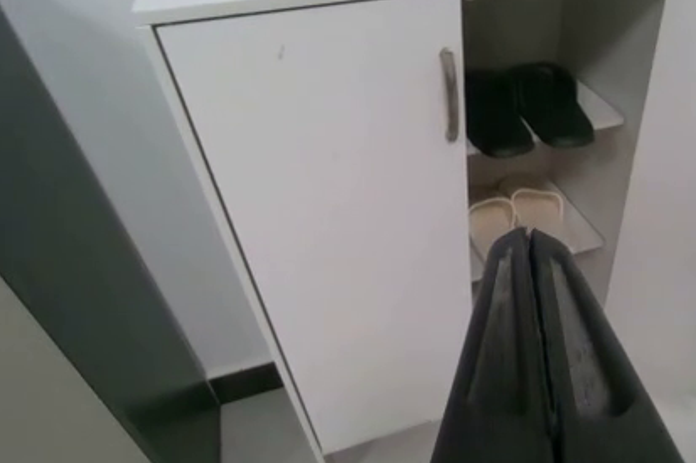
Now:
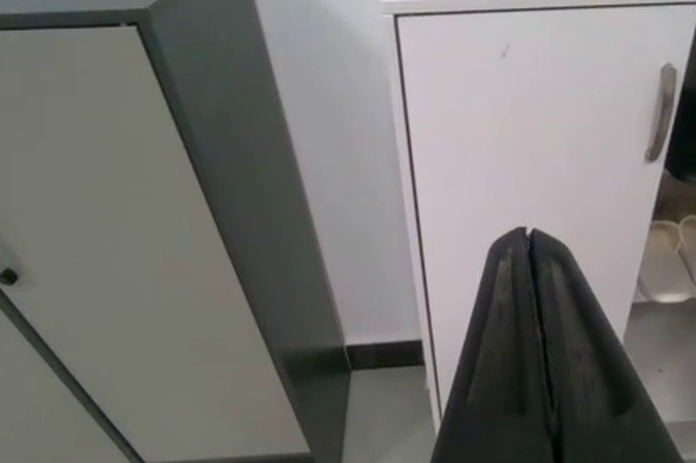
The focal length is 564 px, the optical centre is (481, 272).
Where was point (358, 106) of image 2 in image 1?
[162, 129]
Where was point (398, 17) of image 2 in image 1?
[156, 28]
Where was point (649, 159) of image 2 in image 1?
[450, 140]
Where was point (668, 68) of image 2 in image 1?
[445, 52]
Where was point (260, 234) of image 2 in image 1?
[65, 279]
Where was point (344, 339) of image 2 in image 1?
[205, 373]
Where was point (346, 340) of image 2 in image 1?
[207, 374]
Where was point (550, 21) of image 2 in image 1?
[317, 18]
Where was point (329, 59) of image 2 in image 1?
[117, 83]
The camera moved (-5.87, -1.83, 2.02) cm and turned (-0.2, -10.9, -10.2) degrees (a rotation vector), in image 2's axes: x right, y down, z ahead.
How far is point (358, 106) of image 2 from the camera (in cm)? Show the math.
Match in image 1: (162, 129)
Lens distortion: small
Without the rotation = (162, 129) rotated by (0.2, 10.9, 10.2) degrees = (318, 97)
Parallax in x = 318 − 358 = -40 px
Pixels from centre = 318 − 481 = -163 px
Depth = (focal length × move right − pixels from centre × move ahead) / parallax = (564 × (-5.87) − (-163) × 2.02) / (-40) = (-3310.68 − (-329.26)) / (-40) = -2981.42 / (-40) = 74.5 cm
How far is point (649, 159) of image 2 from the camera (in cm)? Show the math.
Match in image 1: (450, 140)
Lens distortion: small
Without the rotation = (450, 140) rotated by (0.2, 10.9, 10.2) degrees = (582, 143)
Parallax in x = 582 − 649 = -67 px
Pixels from centre = 582 − 481 = 101 px
Depth = (focal length × move right − pixels from centre × move ahead) / parallax = (564 × (-5.87) − 101 × 2.02) / (-67) = (-3310.68 − 204.02) / (-67) = -3514.7 / (-67) = 52.5 cm
